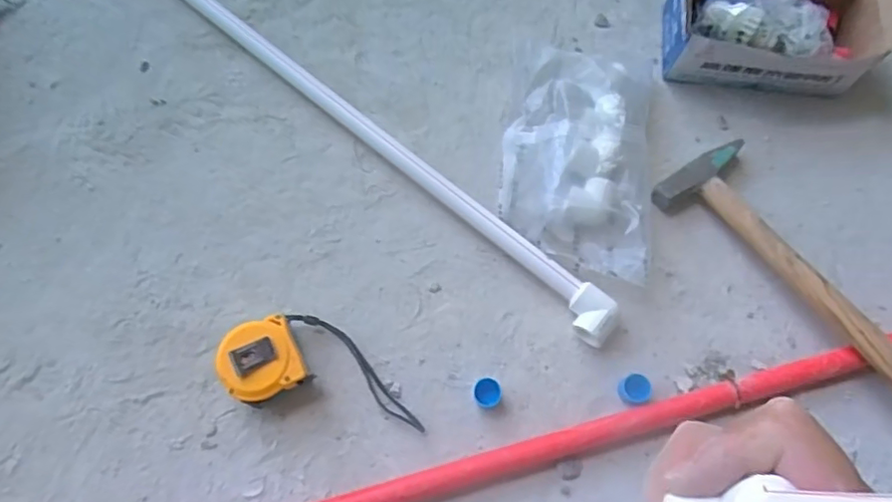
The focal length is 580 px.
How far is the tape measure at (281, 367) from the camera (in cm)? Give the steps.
Endpoints: (224, 386), (417, 417)
Physical size ≈ 16.1 cm
Apparent size = √((417 − 224)² + (417 − 386)²) = 195 px
Distance = focal length × physical size ÷ apparent size = 580 × 16.1 ÷ 195 = 47.9 cm
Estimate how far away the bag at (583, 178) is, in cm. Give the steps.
Endpoints: (585, 53), (571, 267)
Physical size ≈ 20.1 cm
Apparent size = √((585 − 571)² + (267 − 53)²) = 214 px
Distance = focal length × physical size ÷ apparent size = 580 × 20.1 ÷ 214 = 54.5 cm
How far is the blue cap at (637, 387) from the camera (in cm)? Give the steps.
Endpoints: (617, 389), (652, 389)
Physical size ≈ 2.9 cm
Apparent size = 652 − 617 = 35 px
Distance = focal length × physical size ÷ apparent size = 580 × 2.9 ÷ 35 = 48.1 cm
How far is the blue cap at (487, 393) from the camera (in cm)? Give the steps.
Endpoints: (487, 377), (487, 409)
Physical size ≈ 2.7 cm
Apparent size = 409 − 377 = 32 px
Distance = focal length × physical size ÷ apparent size = 580 × 2.7 ÷ 32 = 48.9 cm
